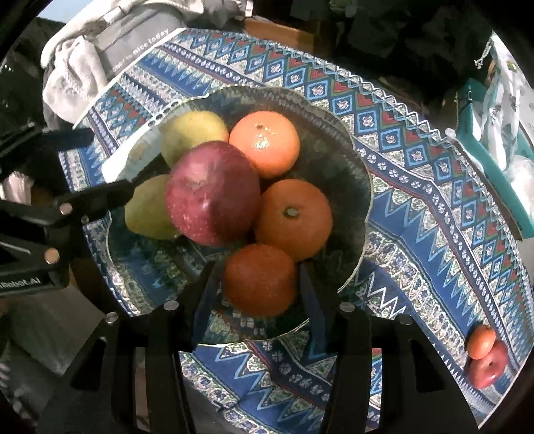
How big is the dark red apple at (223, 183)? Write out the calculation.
Actual span ≈ 6.4 cm
Opposite edges: (180, 231), (247, 158)
Apparent span = √((247 − 180)² + (231 − 158)²) = 99 px
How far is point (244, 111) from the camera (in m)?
0.20
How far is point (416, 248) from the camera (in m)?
0.14
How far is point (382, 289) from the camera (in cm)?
13.9
